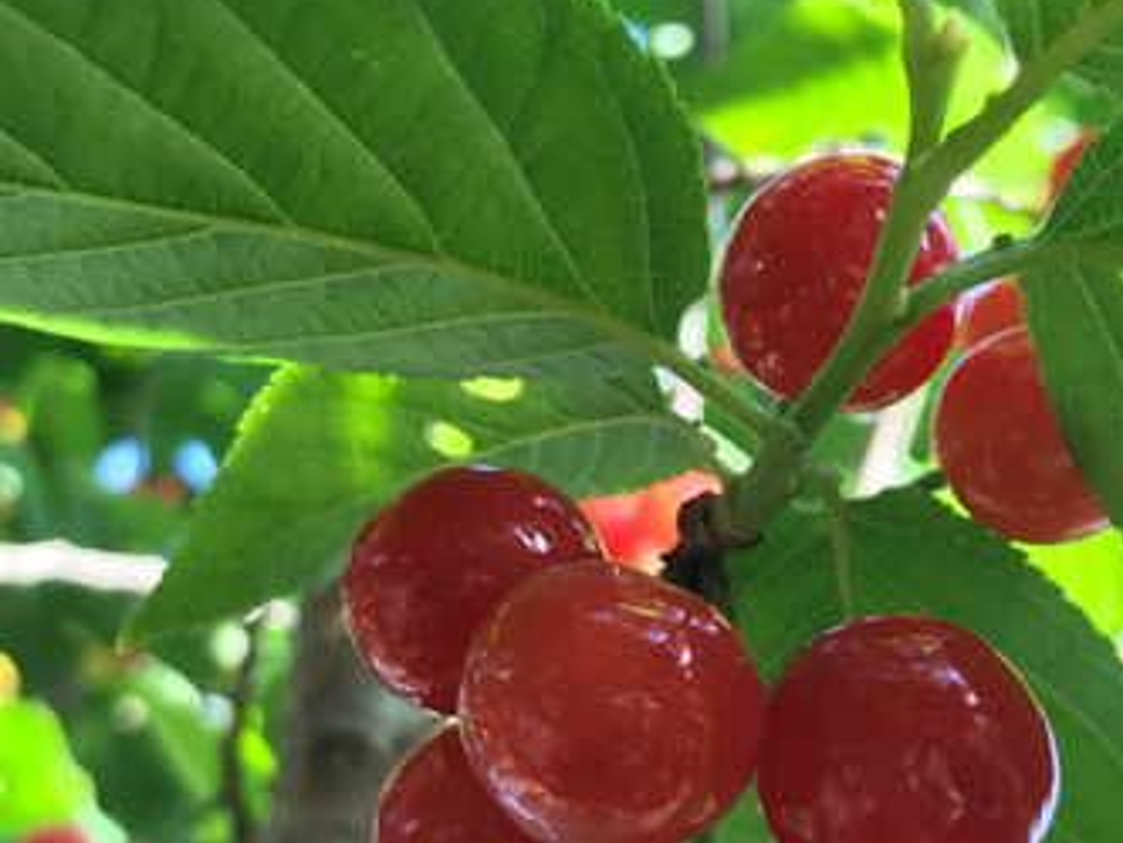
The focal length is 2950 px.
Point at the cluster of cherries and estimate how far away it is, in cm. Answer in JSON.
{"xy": [657, 773], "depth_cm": 18.3}
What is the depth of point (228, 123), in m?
0.182
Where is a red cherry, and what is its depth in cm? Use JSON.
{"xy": [610, 712], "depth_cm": 18.3}
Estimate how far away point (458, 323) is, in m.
0.194
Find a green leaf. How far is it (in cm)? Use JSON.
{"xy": [380, 458], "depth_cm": 23.3}
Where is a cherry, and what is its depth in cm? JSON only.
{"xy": [908, 766], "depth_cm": 19.0}
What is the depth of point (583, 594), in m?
0.186
